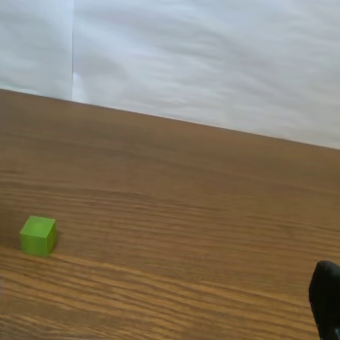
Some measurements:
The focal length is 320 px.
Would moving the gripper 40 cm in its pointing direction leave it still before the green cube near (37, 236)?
Nope

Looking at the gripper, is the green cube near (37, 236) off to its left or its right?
Going by the photo, left.

